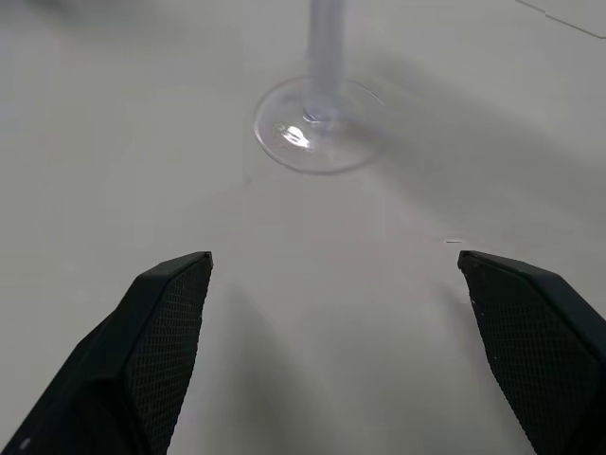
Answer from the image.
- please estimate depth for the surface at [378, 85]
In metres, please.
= 0.205
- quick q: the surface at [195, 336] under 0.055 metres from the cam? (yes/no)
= no
